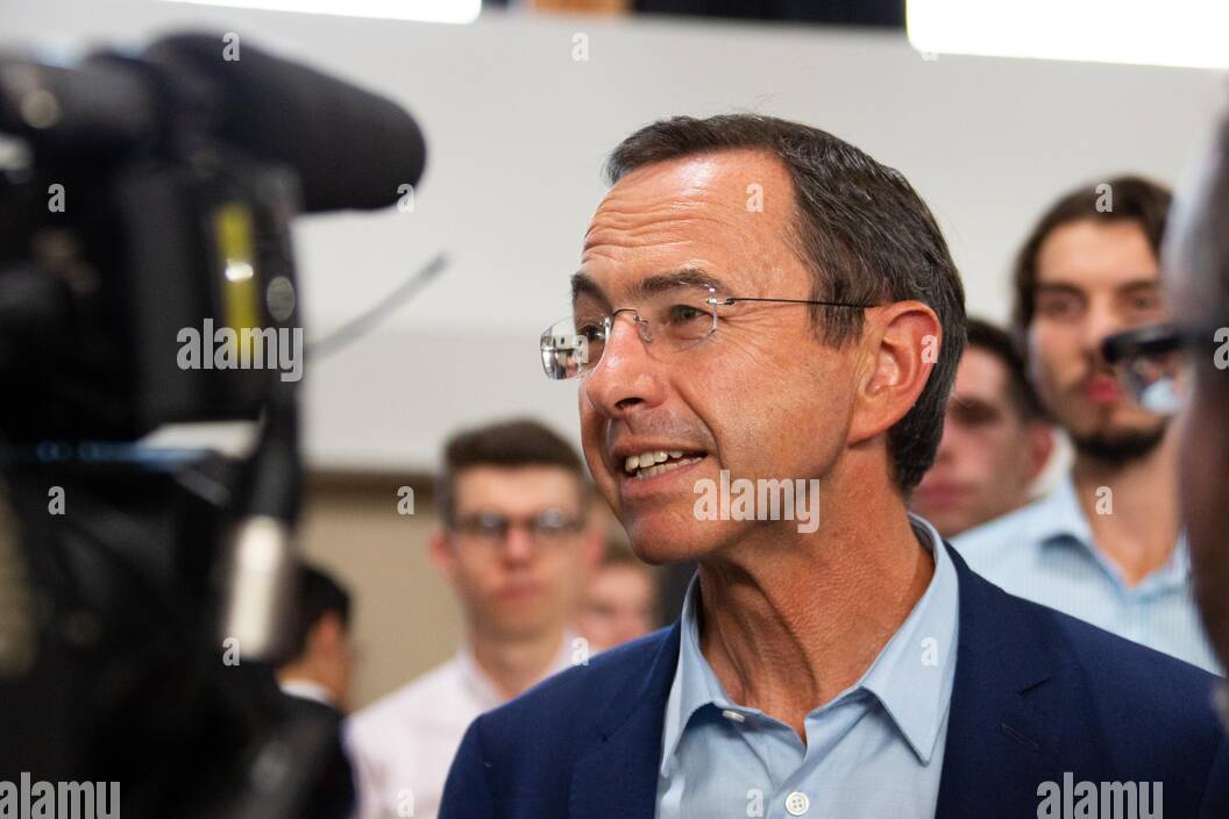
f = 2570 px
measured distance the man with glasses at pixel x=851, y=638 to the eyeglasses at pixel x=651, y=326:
0.19 metres
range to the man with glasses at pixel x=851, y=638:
1.36 metres
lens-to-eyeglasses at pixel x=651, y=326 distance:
1.34 metres
